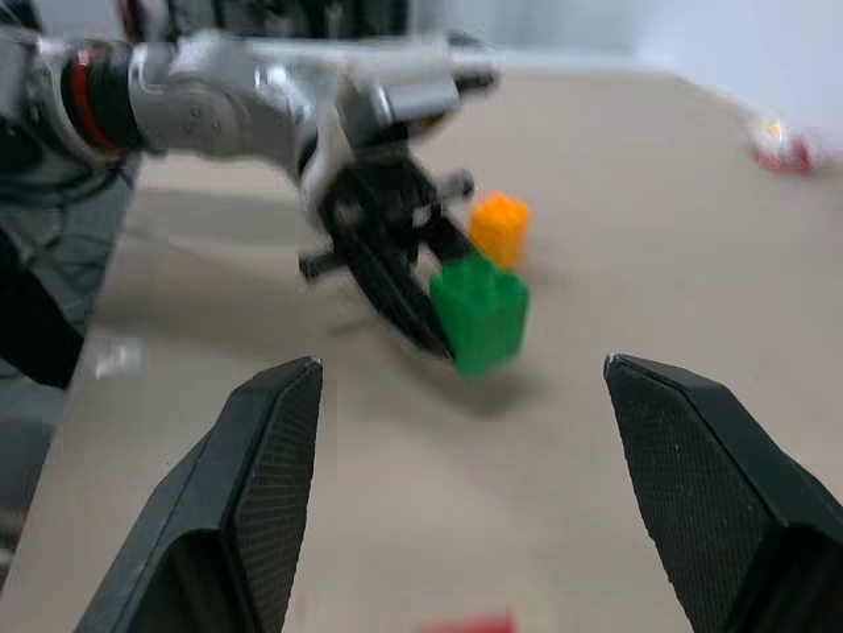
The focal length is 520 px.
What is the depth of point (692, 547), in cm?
7.3
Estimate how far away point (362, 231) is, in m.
0.260
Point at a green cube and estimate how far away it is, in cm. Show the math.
Position in the image: (481, 302)
Edge pixels: (467, 259), (503, 361)
Apparent size = √((503 − 467)² + (361 − 259)²) = 108 px
Actual size ≈ 5.3 cm
Depth = focal length × actual size ÷ apparent size = 520 × 5.3 ÷ 108 = 25.5 cm
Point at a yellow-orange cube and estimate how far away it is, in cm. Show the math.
Position in the image: (498, 220)
Edge pixels: (468, 223), (525, 236)
Apparent size = √((525 − 468)² + (236 − 223)²) = 58 px
Actual size ≈ 3.9 cm
Depth = focal length × actual size ÷ apparent size = 520 × 3.9 ÷ 58 = 35.0 cm
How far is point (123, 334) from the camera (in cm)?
27.9
